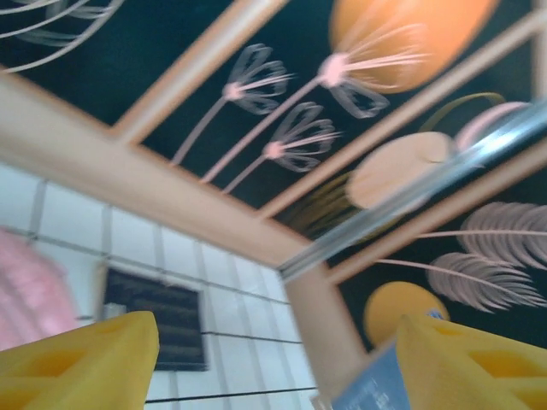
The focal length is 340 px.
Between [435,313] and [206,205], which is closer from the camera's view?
[206,205]

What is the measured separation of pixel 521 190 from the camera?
0.72 metres

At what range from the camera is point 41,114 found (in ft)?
1.44

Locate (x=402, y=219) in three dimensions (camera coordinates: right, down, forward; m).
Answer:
(0.332, 0.033, 0.853)

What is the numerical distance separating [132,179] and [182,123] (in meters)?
0.14

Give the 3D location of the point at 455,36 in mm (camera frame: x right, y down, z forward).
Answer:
(296, -275, 538)

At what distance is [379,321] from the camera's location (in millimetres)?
801

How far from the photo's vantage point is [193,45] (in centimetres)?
43.1

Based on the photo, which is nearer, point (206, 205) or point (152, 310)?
point (152, 310)

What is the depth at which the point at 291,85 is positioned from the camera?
52.1 centimetres

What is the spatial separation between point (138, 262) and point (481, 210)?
722 mm

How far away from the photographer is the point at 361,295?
84.5cm

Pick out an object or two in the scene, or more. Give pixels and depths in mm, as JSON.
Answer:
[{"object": "bag", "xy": [30, 290], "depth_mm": 292}]

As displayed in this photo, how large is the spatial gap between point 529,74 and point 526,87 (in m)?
0.04

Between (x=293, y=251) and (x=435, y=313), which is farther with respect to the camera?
(x=293, y=251)

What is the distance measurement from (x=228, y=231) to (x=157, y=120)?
0.33 meters

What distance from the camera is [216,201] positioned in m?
0.68

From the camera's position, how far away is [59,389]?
5.7cm
